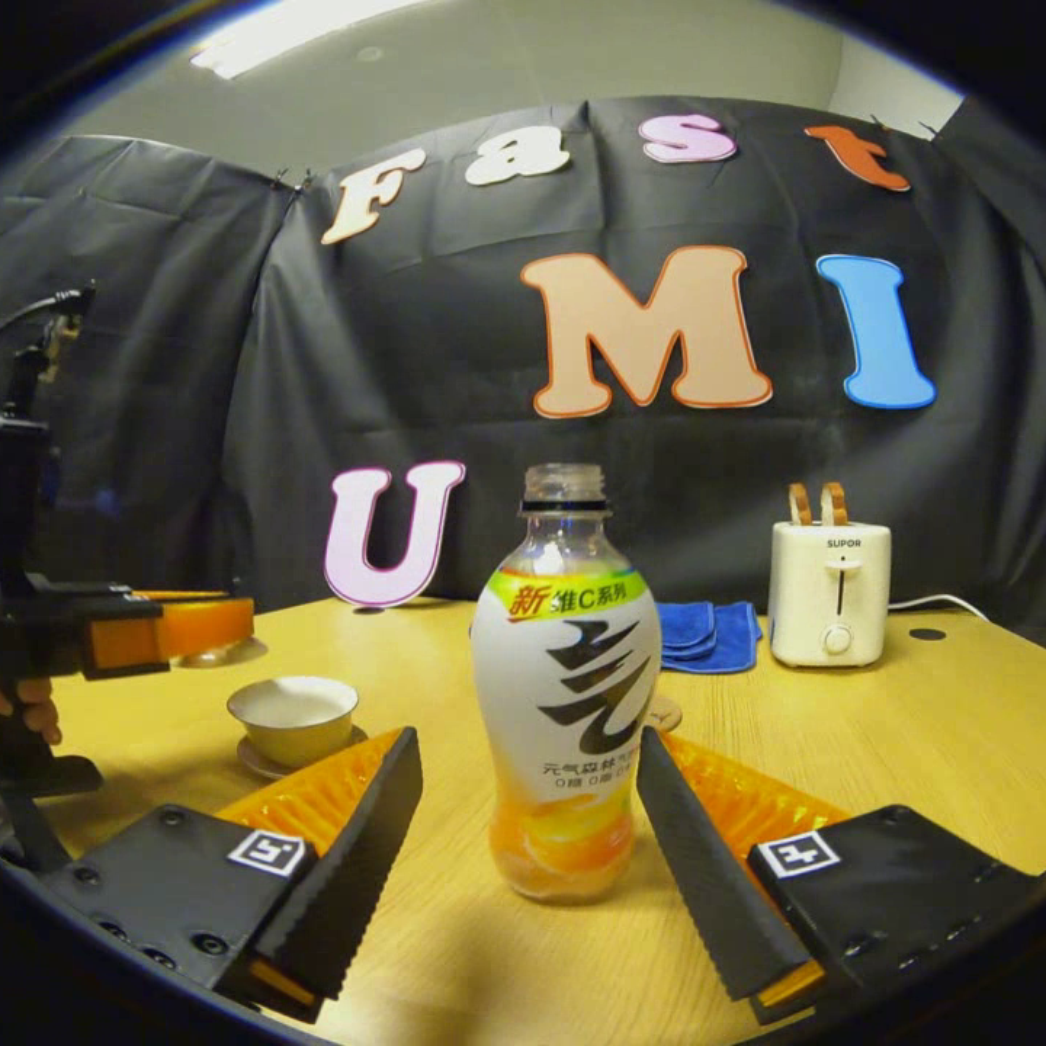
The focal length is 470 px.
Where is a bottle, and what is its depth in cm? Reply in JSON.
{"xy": [567, 619], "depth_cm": 12.3}
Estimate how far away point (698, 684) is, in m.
0.404
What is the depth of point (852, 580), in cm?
37.7
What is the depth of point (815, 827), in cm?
7.4
